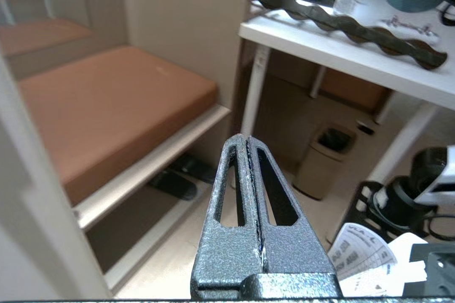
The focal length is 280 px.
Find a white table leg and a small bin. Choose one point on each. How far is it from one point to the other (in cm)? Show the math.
White table leg: at (263, 49), depth: about 80.7 cm
Small bin: at (333, 142), depth: about 119.9 cm
Difference in the image plane: about 44.7 cm
Depth difference = 119.9 - 80.7 = 39.2 cm
Distance = sqrt(difference in the image plane^2 + depth difference^2) = sqrt(44.7^2 + 39.2^2) = 59.5 cm
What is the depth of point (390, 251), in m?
0.25
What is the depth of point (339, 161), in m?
1.06
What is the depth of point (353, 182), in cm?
132.6
